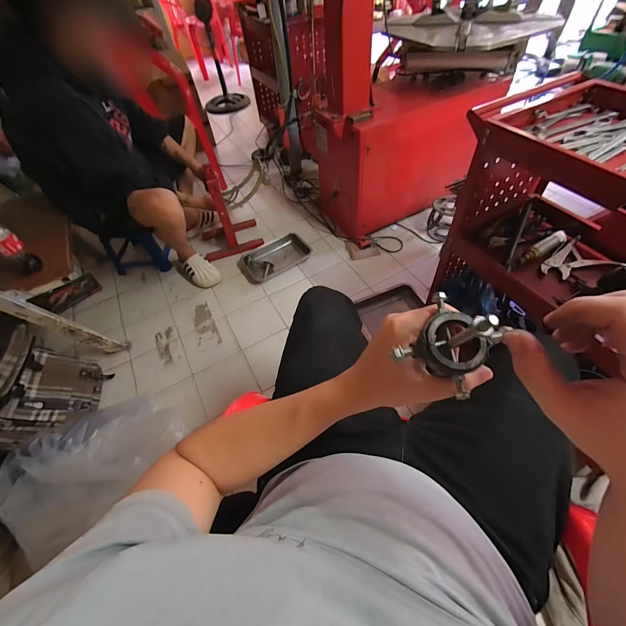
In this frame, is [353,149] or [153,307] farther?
[153,307]

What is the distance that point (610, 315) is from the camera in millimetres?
161

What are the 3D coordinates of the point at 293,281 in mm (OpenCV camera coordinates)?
(-88, -141, 1337)

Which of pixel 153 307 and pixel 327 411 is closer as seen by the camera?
pixel 327 411

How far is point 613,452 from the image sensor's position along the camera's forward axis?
177 mm

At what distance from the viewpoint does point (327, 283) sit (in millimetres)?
1334

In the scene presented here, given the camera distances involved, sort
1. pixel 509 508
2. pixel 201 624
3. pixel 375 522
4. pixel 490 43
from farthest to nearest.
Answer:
pixel 490 43 → pixel 509 508 → pixel 375 522 → pixel 201 624

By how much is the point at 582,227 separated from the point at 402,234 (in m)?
0.693

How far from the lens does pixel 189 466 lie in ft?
1.035

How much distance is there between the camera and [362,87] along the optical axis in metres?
1.048

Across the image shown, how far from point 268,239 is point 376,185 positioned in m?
0.604

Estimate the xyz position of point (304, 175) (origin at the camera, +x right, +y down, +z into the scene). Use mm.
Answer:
(-50, -803, 1767)

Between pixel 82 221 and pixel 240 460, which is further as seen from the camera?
pixel 82 221

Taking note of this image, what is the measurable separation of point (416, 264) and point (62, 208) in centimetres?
134.7

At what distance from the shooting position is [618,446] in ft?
0.569

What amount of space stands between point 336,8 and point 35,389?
1413 mm

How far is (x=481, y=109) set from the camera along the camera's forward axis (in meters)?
0.652

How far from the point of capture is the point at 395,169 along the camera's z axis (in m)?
1.465

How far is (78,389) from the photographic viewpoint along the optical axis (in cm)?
98.9

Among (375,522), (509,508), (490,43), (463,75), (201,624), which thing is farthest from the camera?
(463,75)

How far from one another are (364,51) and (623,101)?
70.7 centimetres

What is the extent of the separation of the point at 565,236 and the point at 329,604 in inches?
39.66

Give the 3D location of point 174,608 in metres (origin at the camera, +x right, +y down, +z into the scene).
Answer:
(-0.076, 0.162, 0.166)
